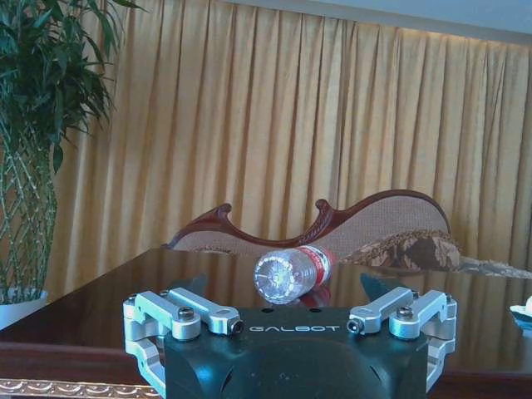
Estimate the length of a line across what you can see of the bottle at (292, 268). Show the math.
Actual size ≈ 5.9 cm
Endpoints: (283, 250), (304, 293)
Size in the image = √((304 − 283)² + (293 − 250)²) = 48 px
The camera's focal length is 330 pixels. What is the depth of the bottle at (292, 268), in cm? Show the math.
Depth = focal length × actual size / size in the image = 330 × 5.9 / 48 = 40.6 cm
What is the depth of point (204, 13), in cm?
234.9
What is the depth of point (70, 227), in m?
2.257
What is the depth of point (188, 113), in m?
2.353
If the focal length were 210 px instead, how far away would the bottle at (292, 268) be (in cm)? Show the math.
Depth = focal length × actual size / size in the image = 210 × 5.9 / 48 = 25.8 cm
